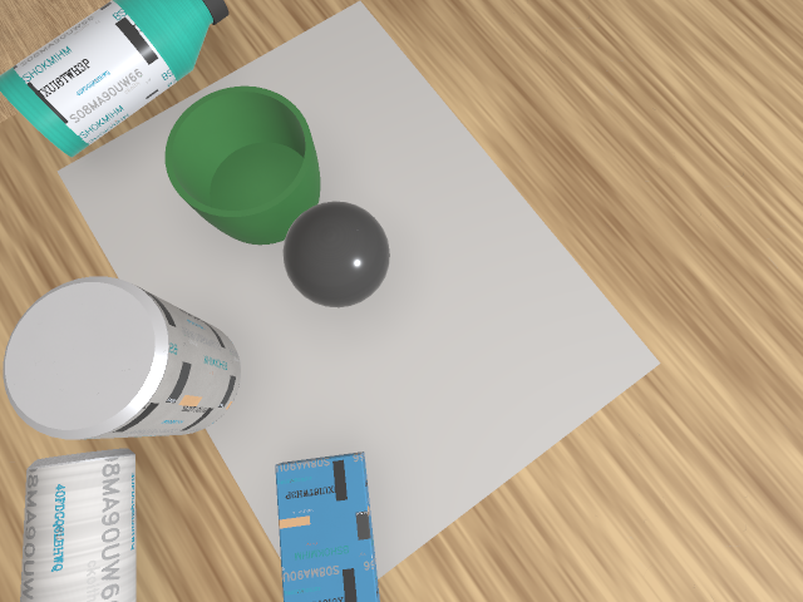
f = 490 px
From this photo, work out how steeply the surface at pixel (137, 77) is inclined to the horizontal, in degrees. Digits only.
73
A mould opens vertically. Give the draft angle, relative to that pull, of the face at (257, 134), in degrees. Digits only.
8
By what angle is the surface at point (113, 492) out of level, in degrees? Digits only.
65
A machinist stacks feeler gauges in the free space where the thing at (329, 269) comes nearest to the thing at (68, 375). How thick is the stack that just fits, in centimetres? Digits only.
5.5
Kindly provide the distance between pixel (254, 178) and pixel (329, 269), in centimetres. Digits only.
12.1
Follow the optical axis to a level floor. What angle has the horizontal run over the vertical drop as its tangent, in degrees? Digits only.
14
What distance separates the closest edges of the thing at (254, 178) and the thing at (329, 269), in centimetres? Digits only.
0.6
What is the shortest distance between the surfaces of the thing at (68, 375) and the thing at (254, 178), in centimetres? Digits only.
5.8
